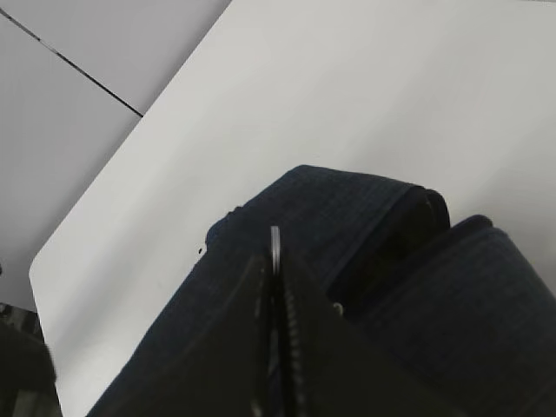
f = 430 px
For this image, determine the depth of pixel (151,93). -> 79.9 centimeters
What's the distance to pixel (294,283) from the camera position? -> 9.7 centimeters
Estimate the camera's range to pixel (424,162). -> 37.0 centimeters
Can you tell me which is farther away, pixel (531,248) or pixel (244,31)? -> pixel (244,31)
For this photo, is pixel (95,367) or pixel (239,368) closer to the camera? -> pixel (239,368)
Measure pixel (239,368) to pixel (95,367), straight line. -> 50.5 centimeters
